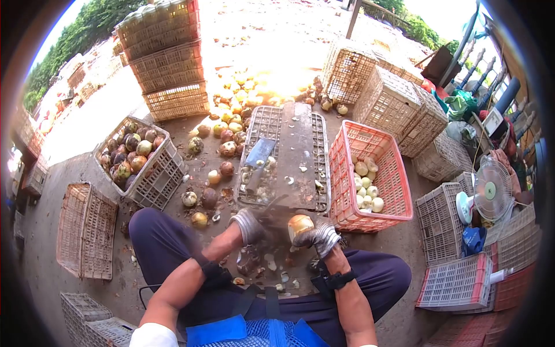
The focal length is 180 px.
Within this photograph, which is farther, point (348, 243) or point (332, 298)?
point (348, 243)

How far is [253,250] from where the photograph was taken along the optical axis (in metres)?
0.748

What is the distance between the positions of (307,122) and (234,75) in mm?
747

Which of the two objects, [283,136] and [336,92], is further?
[336,92]

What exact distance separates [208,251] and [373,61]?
1380 millimetres

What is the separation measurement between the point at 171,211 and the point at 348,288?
2.716 ft

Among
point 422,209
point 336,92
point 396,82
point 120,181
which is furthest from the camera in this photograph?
point 336,92

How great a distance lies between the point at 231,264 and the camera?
27.91 inches

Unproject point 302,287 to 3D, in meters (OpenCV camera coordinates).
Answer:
(0.116, 0.469, 0.696)

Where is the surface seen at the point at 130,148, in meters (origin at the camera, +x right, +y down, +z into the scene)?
(-0.664, -0.158, 0.599)

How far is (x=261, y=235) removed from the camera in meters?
0.392

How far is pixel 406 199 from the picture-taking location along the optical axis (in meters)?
0.677

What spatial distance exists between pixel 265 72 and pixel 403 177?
1.134 metres

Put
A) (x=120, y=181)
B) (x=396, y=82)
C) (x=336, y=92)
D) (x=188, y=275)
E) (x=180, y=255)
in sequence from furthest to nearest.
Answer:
(x=336, y=92), (x=396, y=82), (x=120, y=181), (x=180, y=255), (x=188, y=275)

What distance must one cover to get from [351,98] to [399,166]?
2.520ft

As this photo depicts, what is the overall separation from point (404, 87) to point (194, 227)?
138.9cm

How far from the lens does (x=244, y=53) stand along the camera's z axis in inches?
59.58

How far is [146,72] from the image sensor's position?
66.0cm

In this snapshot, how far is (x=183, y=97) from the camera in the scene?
933mm

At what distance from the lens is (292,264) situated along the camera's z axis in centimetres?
73.5

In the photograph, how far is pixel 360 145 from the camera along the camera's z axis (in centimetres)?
94.5

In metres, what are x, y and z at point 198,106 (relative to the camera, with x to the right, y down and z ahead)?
(-0.513, -0.502, 1.018)

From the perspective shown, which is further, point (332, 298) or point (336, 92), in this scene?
point (336, 92)
